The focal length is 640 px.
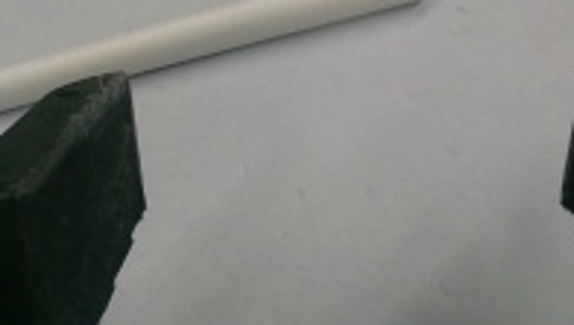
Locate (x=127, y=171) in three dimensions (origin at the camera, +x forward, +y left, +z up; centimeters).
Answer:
(10.7, 2.6, -0.1)

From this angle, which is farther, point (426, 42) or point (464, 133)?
point (426, 42)

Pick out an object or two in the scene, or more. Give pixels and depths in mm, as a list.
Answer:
- stick (188, 42): 188 mm

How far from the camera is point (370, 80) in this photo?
6.68 inches

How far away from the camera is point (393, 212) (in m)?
0.146

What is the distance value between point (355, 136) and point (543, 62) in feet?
0.167

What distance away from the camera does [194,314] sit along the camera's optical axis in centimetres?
14.5

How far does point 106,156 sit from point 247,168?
69mm

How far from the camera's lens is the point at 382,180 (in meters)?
0.151

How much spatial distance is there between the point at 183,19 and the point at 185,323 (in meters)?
0.092

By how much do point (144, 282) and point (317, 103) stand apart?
0.208ft

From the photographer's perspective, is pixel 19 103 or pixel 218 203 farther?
pixel 19 103

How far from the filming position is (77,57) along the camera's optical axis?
19.4 centimetres

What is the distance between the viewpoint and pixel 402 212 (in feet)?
0.476

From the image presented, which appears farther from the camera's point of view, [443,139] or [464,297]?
[443,139]

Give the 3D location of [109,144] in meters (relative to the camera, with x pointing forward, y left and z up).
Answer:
(0.100, 0.027, 0.003)

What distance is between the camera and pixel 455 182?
14.5 cm

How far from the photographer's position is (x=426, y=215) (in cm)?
14.3
